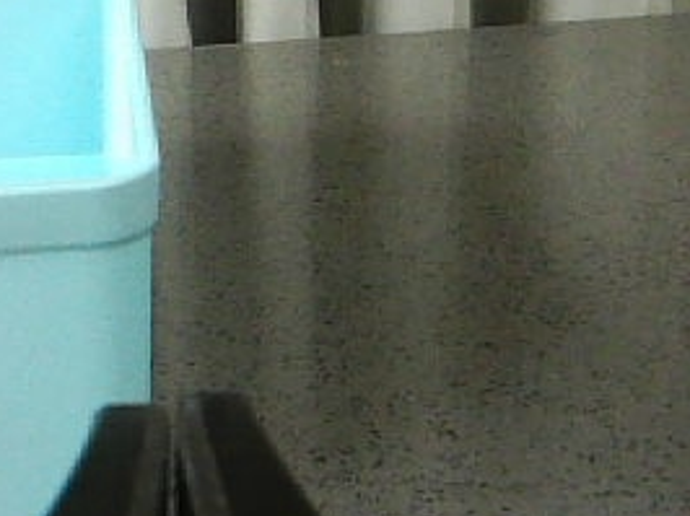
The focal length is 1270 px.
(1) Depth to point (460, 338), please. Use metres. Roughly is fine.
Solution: 0.42 m.
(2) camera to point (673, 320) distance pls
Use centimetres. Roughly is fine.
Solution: 43 cm.
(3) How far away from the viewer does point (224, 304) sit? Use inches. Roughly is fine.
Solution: 17 in.
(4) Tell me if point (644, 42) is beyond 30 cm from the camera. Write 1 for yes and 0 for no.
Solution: 1
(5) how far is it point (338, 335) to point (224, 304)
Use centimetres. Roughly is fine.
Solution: 5 cm.
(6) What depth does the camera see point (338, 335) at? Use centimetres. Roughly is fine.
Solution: 42 cm.
